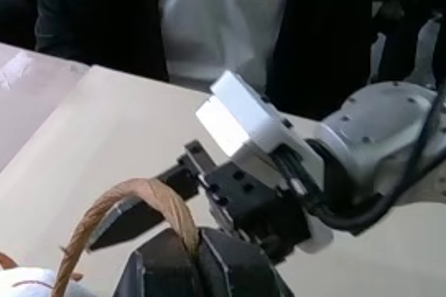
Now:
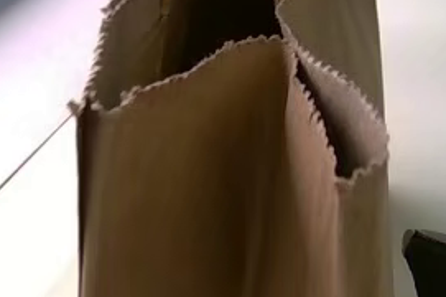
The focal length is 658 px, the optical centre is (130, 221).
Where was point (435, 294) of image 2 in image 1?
on the gripper
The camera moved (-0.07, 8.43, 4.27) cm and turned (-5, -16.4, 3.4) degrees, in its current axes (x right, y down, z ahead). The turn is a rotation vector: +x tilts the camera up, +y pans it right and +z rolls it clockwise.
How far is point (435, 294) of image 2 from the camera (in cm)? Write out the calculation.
In image 1: it moves with the camera, so can't triangulate
Depth ≈ 9.3 cm
